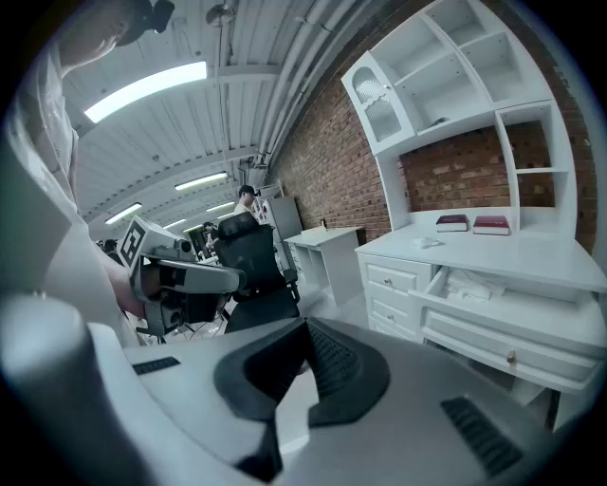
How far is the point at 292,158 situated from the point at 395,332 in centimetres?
274.6

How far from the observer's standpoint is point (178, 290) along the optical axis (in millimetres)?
132

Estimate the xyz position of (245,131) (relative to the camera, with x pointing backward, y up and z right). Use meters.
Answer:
(-2.147, 2.131, -1.131)

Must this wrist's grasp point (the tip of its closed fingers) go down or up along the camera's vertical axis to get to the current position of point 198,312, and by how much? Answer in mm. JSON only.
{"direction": "down", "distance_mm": 42}

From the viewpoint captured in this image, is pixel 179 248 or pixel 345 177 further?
pixel 345 177

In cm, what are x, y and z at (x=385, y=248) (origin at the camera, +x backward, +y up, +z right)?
(-64.0, -1.2, 38.3)

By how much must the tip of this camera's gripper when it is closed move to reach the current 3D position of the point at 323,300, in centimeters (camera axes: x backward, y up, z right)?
(-159.4, -62.3, 23.0)

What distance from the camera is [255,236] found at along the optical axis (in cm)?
116.7

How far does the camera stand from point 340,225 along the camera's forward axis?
188.1 centimetres

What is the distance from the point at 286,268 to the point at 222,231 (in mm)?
1907

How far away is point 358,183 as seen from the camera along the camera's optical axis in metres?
1.362

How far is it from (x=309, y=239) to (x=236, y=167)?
129.15 inches

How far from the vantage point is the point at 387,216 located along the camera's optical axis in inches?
47.21

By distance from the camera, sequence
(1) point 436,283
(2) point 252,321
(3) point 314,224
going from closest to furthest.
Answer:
(1) point 436,283
(2) point 252,321
(3) point 314,224

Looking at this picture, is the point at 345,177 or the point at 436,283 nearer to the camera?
the point at 436,283

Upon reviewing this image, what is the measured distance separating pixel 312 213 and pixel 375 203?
1.280m

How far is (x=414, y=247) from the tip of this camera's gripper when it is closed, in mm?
641

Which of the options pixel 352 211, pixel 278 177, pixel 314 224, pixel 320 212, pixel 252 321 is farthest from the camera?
pixel 278 177

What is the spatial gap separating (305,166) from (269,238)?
1500 mm

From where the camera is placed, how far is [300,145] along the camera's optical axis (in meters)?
1.987

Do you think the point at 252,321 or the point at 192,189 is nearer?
the point at 252,321

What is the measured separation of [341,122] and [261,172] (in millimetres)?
3001

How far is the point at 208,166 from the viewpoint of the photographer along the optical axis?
2726mm

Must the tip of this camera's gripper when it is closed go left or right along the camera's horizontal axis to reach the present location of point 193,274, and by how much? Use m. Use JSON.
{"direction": "left", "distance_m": 0.119}

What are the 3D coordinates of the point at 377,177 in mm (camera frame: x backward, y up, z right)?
(-1133, 603, 642)

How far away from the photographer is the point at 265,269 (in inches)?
45.88

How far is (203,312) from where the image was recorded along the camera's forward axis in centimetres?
16.6
